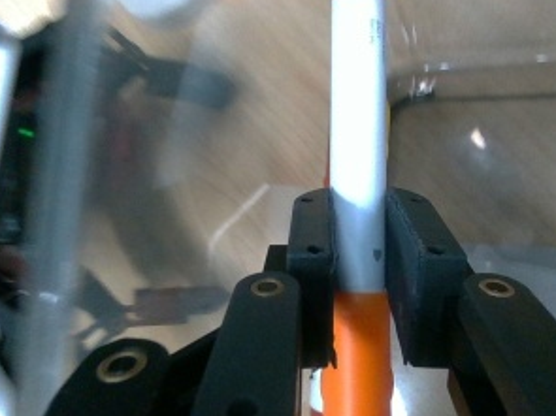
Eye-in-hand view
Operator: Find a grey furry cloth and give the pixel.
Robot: I don't see a grey furry cloth.
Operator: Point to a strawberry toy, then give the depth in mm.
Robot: I can't tell, because I don't see any strawberry toy.
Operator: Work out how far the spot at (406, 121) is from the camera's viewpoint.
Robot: 173 millimeters
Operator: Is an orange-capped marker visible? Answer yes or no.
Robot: yes
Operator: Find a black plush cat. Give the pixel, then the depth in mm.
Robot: There isn't a black plush cat in this view.
